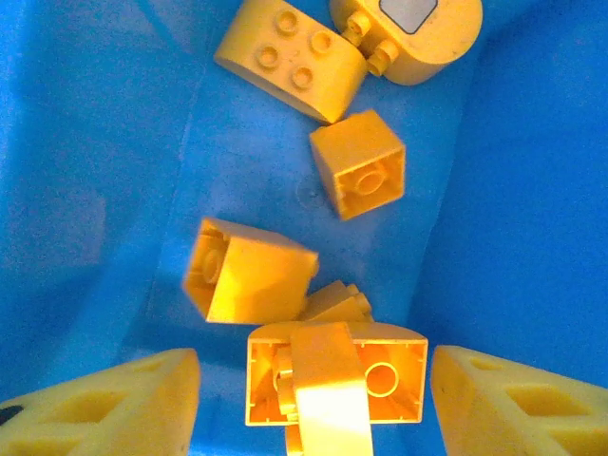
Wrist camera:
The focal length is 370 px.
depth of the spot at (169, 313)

About 17.6 centimetres.

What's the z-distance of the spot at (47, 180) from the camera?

Somewhere near 8.1 centimetres.

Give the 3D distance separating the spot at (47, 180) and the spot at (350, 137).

My estimate is 10.8 centimetres.

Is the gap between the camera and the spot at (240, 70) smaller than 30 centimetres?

yes

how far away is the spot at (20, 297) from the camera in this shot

Looks like 8.2 centimetres.

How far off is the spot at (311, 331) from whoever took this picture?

12.1 centimetres, roughly.

